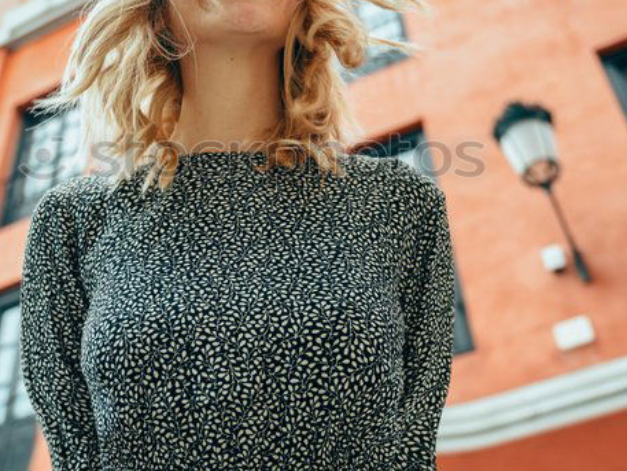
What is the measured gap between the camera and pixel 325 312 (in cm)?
130

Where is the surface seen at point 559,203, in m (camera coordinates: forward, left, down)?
(6.51, -2.03, -0.28)

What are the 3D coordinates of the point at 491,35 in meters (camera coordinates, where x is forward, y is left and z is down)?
(7.74, -1.81, -2.06)

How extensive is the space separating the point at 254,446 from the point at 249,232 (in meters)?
0.42

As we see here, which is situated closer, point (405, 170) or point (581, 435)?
point (405, 170)

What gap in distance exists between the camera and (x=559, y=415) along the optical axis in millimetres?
5693

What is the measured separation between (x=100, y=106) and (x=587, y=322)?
4.97 m

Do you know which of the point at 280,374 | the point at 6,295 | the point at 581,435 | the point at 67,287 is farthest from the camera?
the point at 6,295

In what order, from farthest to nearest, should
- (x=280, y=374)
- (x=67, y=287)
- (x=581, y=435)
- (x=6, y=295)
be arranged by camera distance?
(x=6, y=295)
(x=581, y=435)
(x=67, y=287)
(x=280, y=374)

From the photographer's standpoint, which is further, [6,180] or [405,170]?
[6,180]

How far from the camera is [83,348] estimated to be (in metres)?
1.41

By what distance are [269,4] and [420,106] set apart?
246 inches

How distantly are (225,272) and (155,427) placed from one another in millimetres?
291

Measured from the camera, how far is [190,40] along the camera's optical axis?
1.79 meters

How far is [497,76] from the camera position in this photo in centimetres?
747

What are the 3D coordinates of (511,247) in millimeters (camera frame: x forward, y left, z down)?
(6560, -1645, 86)

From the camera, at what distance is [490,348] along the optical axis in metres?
6.27

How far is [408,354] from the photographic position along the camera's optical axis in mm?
1625

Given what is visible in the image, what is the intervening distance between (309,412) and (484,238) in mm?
5660

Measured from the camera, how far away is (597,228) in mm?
6333

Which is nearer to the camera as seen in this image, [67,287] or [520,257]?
[67,287]

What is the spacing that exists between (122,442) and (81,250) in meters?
0.48

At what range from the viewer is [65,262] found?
1.60m
